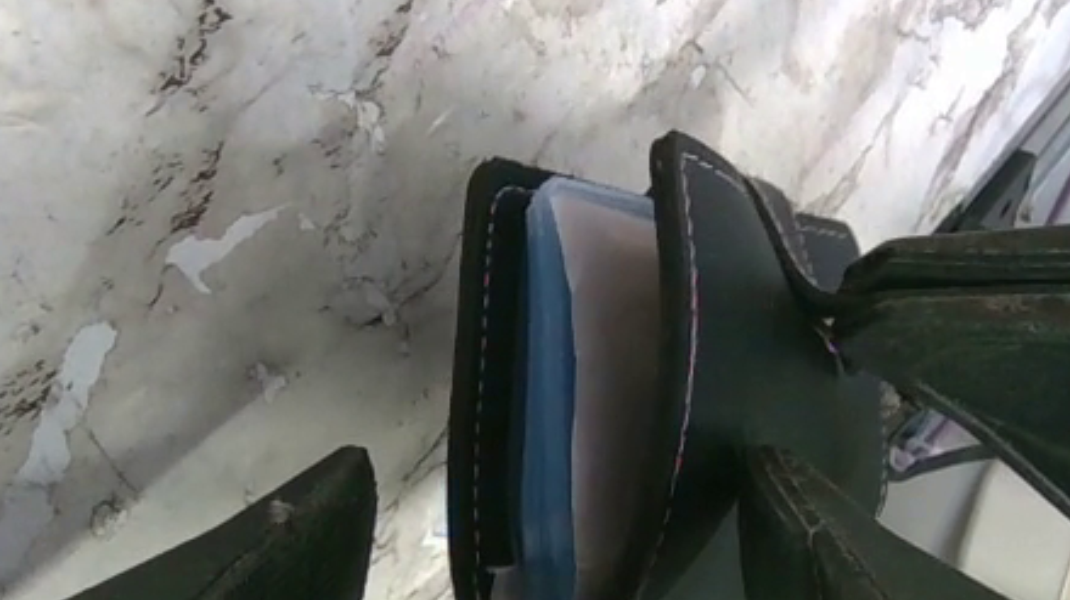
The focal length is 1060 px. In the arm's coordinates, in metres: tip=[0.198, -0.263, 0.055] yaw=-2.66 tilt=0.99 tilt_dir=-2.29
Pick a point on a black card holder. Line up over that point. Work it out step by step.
Black card holder: at (757, 382)
Where the gripper would land: (554, 466)
Error right in the image ≈ 0.020 m
Error up in the image ≈ 0.011 m
Image right, in the arm's axes = (cos(yaw), sin(yaw)) = (cos(-2.66), sin(-2.66)) = (-0.886, -0.463)
Image up, in the arm's axes = (-sin(yaw), cos(yaw)) = (0.463, -0.886)
Move = error right · image right + error up · image up = 0.020 · (-0.886, -0.463) + 0.011 · (0.463, -0.886) = (-0.013, -0.019) m
New position = tip + move = (0.198, -0.263) + (-0.013, -0.019) = (0.185, -0.282) m
Distance to move = √((-0.013)² + (-0.019)²) = 0.023 m
Lined up already (within 0.02 m)? 0.023 ≥ 0.02, so no
